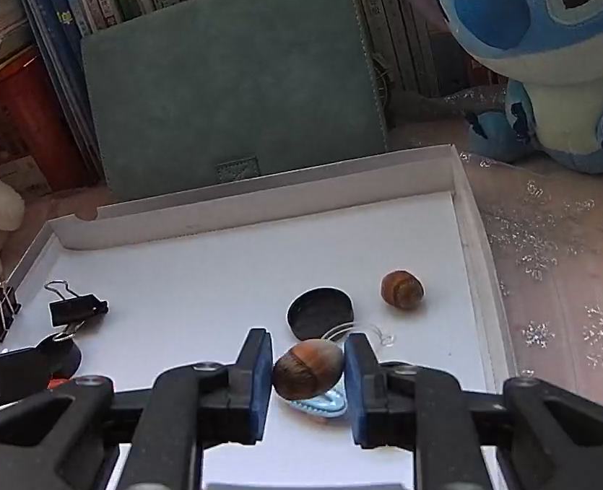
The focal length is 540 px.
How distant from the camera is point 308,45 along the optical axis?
34.3 cm

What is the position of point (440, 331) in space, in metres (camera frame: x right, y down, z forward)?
(0.066, 0.042, 0.249)

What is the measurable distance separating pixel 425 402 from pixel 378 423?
12 mm

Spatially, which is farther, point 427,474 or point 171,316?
point 171,316

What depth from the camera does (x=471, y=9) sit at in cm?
24.7

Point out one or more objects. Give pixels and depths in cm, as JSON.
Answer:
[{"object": "dark brown nut", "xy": [305, 379], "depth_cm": 14.0}, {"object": "black disc", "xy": [319, 314], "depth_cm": 27.2}]

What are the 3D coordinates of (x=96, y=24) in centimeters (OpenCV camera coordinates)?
(-16.7, -17.6, 38.8)

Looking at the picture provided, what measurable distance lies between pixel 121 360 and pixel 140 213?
114 millimetres

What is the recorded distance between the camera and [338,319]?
0.874 ft

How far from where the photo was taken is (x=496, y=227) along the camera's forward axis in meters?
0.29

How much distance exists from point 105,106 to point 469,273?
0.941 ft

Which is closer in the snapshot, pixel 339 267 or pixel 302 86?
pixel 339 267

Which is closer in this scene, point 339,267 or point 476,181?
point 339,267

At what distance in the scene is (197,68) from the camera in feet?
1.18

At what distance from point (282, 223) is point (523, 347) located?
0.17m

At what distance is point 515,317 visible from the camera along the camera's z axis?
245 mm

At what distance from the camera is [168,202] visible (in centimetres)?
35.6

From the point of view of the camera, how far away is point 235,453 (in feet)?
0.75
